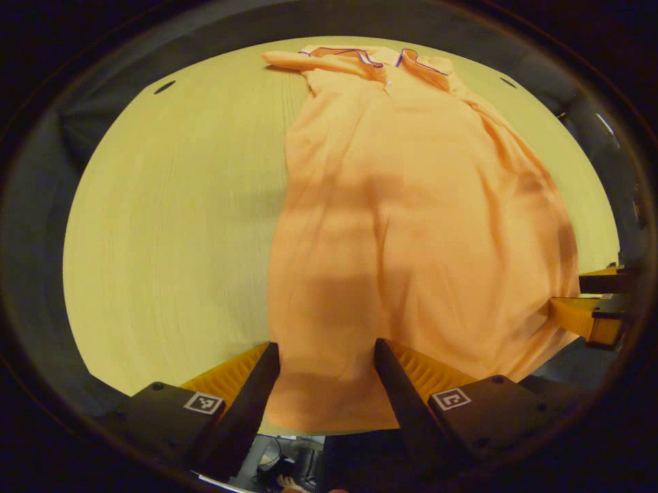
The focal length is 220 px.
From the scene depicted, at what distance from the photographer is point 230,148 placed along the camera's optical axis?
0.184m

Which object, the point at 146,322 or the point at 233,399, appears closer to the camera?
the point at 233,399

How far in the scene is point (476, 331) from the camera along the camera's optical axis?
0.140 m

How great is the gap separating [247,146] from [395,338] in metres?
0.231

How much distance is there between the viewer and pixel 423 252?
156 millimetres

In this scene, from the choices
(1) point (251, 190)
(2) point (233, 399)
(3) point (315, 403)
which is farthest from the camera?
(1) point (251, 190)

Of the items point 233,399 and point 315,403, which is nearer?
point 233,399

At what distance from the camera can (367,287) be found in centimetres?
15.0

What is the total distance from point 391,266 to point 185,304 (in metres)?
0.166

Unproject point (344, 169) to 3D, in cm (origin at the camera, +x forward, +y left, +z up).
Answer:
(16.9, -1.3, 7.2)

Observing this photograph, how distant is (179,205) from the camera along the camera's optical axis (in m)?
0.168

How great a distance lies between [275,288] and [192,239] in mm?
88

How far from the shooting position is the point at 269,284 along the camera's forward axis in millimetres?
150

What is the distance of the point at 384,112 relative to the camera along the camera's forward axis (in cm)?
18.9

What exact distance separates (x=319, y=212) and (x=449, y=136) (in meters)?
0.175

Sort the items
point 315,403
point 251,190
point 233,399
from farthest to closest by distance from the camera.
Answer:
1. point 251,190
2. point 315,403
3. point 233,399

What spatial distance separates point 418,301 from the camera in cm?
14.7

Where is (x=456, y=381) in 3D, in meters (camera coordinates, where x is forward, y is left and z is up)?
(0.075, -0.064, -0.075)

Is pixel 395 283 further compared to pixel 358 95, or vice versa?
pixel 358 95

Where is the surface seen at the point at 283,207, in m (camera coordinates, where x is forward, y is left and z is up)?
(0.163, 0.035, 0.034)

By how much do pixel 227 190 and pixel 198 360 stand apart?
0.549ft

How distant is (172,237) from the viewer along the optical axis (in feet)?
0.524

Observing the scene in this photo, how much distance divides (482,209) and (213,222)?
236 mm
